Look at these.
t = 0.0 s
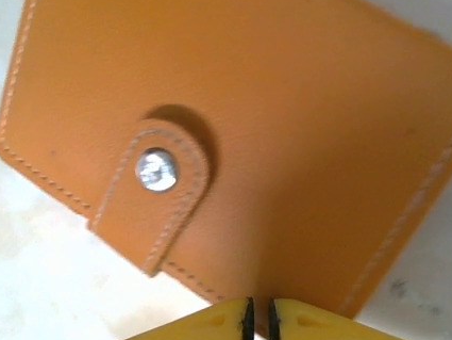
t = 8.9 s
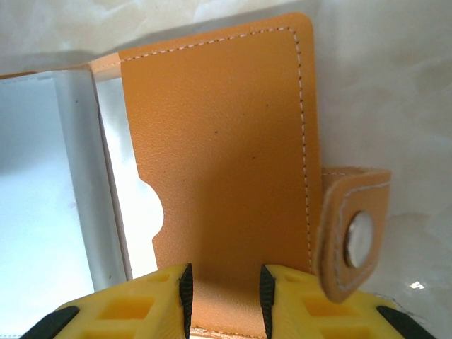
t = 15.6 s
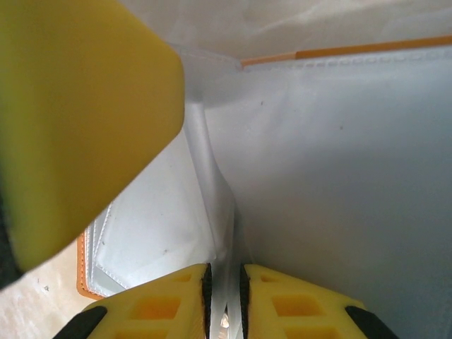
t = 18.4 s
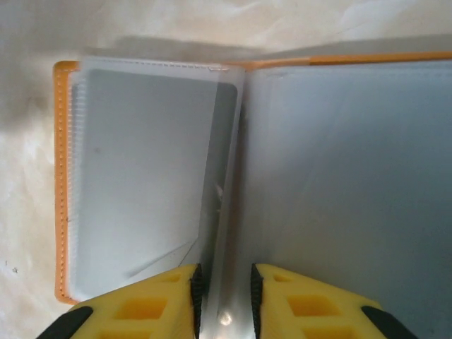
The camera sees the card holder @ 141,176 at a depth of 0.095 metres.
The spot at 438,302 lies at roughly 0.074 metres from the camera.
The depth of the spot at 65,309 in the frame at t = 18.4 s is 0.146 metres.
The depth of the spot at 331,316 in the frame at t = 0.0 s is 0.079 metres.
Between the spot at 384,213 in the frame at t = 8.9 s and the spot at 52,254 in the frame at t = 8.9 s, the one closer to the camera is the spot at 384,213 in the frame at t = 8.9 s.
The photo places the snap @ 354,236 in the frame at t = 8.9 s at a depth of 0.071 metres.
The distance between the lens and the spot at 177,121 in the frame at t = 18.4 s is 0.088 metres.
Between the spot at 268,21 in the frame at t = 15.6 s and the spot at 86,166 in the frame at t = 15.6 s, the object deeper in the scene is the spot at 268,21 in the frame at t = 15.6 s.
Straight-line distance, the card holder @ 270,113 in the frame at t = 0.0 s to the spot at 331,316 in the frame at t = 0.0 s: 0.041 metres.
